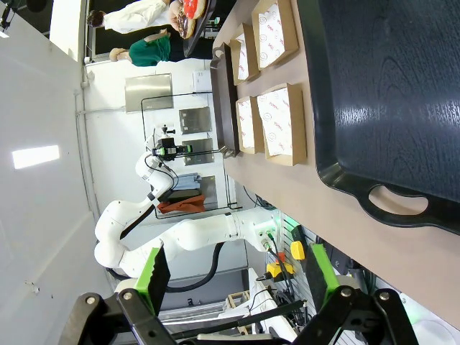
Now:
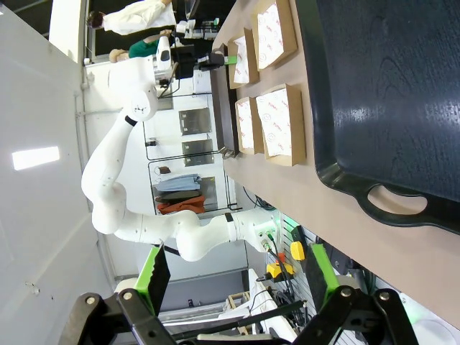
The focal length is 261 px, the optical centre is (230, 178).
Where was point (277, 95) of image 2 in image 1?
[278, 94]
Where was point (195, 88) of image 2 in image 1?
[196, 87]
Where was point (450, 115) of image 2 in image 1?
[452, 115]
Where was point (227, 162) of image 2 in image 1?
[227, 161]
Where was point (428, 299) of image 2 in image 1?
[428, 299]
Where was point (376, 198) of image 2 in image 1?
[377, 198]
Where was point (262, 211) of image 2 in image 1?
[262, 211]
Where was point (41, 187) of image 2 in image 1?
[41, 186]
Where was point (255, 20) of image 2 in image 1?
[256, 19]
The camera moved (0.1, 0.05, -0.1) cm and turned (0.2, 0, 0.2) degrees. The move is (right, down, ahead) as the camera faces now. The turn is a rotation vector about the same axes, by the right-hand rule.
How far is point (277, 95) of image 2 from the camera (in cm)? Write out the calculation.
Same point in image 1: (278, 94)
Lens distortion: small
Corrected for the turn = (278, 94) rotated by (-0.2, 0, -0.2) degrees = (278, 95)
Disparity in x = 278 - 277 = 1 px, too small to triangulate
Depth ≈ 47.0 cm
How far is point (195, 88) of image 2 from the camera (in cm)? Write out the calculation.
Same point in image 1: (196, 87)
Lens distortion: small
Corrected for the turn = (196, 87) rotated by (-0.2, 0, -0.2) degrees = (196, 88)
Disparity in x = 196 - 195 = 1 px, too small to triangulate
Depth ≈ 438.5 cm
